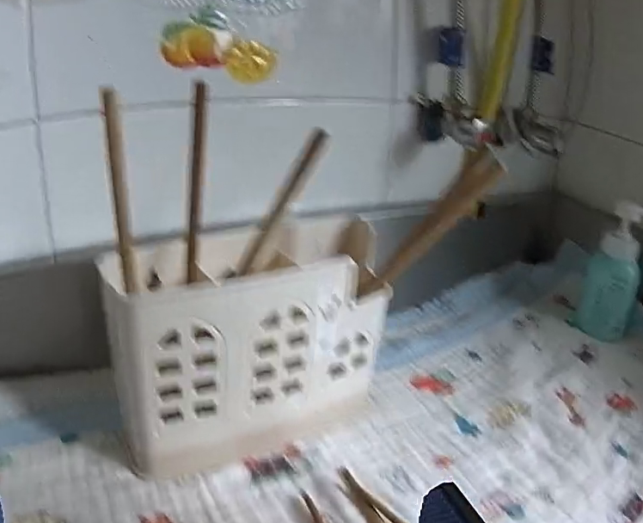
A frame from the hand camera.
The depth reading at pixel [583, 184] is 27 inches.
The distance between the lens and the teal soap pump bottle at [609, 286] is 22 inches.
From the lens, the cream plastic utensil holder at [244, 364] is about 13 inches away.
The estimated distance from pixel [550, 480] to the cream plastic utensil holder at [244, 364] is 10 inches.
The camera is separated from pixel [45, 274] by 14 inches.
